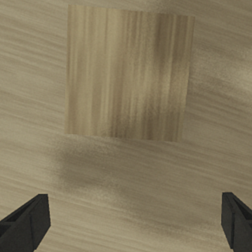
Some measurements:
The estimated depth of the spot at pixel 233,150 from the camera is 152 mm.
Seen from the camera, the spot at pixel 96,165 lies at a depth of 159 mm.
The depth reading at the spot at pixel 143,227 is 167 mm.
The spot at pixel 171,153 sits 155 mm from the camera.
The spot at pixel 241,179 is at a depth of 156 mm.
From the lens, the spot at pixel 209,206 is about 161 mm away.
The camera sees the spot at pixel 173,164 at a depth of 156 mm.
